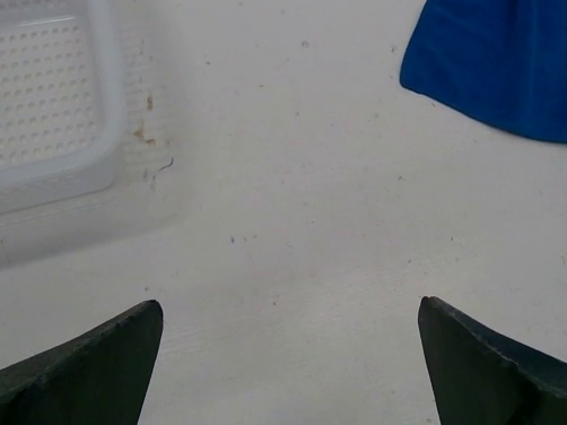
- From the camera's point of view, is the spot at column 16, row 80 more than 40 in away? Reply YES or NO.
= NO
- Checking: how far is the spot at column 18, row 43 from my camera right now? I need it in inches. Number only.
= 17.1
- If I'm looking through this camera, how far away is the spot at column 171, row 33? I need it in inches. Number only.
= 17.7
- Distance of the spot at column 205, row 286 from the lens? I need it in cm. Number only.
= 35.5
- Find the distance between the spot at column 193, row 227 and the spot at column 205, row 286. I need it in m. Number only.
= 0.051
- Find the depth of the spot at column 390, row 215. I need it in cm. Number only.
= 38.0
